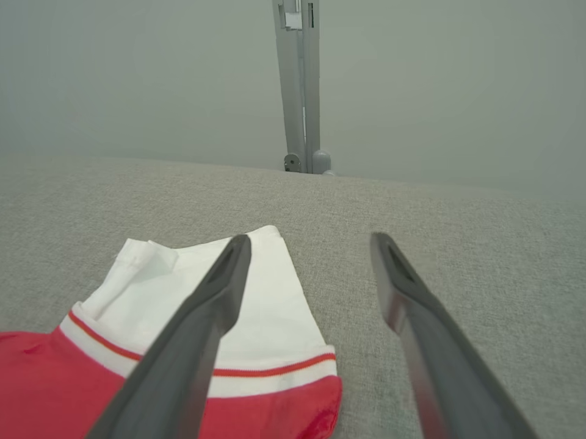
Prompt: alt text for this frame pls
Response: A red and white cloth lies on a grey surface in front of a gripper's two dark fingers.

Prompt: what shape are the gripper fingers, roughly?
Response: Long and narrow with rounded tips

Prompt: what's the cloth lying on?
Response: It's lying on a speckled grey surface.

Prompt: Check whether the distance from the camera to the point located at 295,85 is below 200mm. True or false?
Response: False

